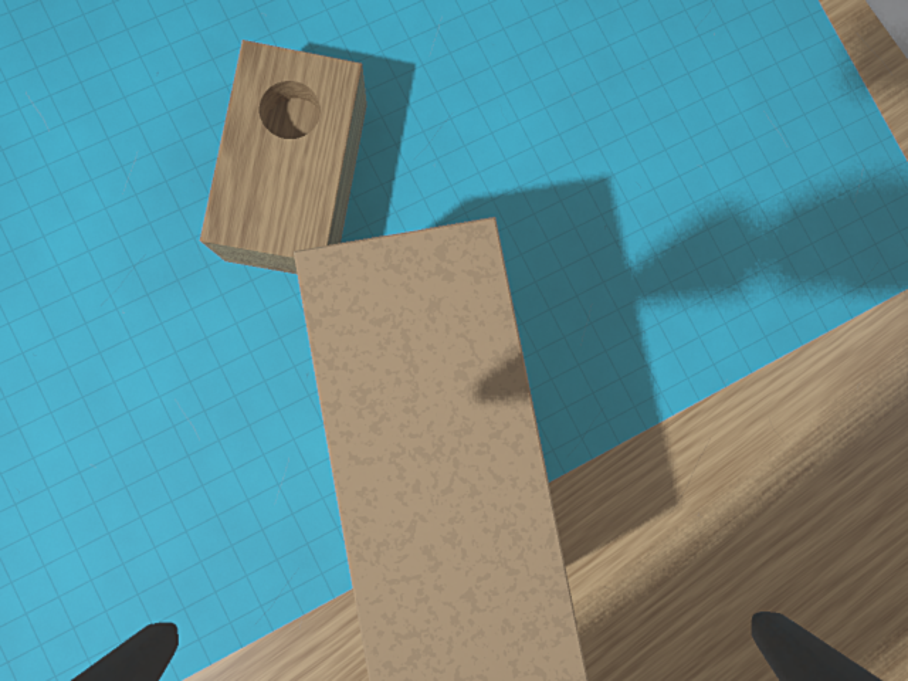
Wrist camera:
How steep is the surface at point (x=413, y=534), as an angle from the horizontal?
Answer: 0 deg
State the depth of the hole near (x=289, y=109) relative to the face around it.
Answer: 1.9cm
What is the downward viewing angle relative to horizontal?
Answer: 83 deg
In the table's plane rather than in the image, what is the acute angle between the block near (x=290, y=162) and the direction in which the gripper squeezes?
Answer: 79 deg
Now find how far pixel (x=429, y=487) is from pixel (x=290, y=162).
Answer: 17.2cm
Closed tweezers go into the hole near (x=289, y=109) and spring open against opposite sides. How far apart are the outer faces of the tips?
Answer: 2.9cm
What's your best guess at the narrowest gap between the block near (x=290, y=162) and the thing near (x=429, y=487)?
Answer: 1.1cm
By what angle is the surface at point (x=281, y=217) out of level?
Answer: 0 deg
